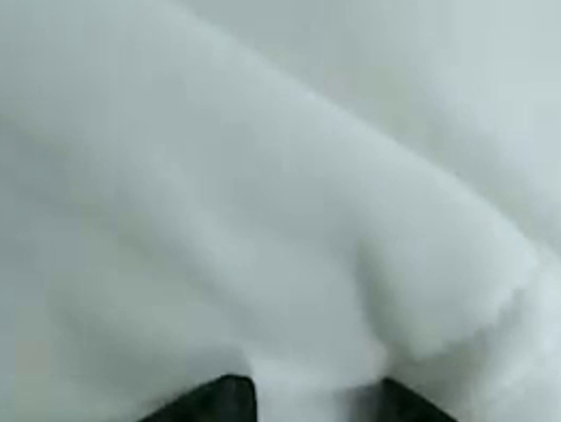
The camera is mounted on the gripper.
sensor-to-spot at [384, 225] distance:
11 cm
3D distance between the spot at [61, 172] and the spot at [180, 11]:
2 cm
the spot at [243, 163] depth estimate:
11 cm
